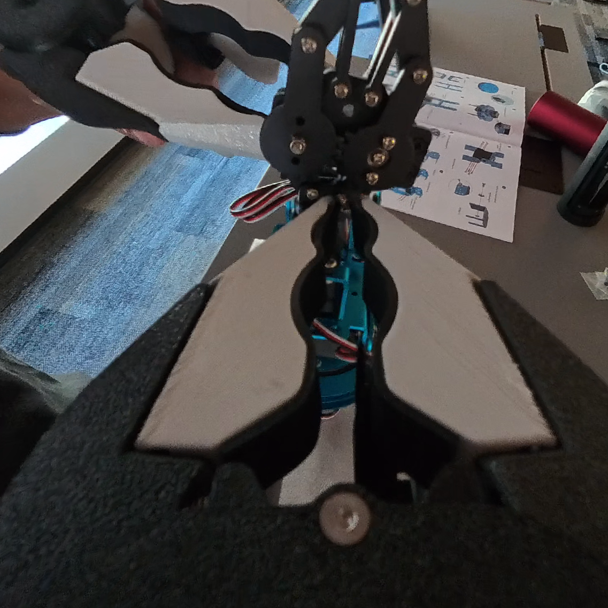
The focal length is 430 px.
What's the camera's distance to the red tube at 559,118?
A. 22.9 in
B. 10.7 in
A
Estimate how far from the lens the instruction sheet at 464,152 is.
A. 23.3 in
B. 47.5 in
A
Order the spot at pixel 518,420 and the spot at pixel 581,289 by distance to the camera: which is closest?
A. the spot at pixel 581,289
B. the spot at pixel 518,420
B
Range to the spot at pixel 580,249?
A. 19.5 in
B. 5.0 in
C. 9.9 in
A
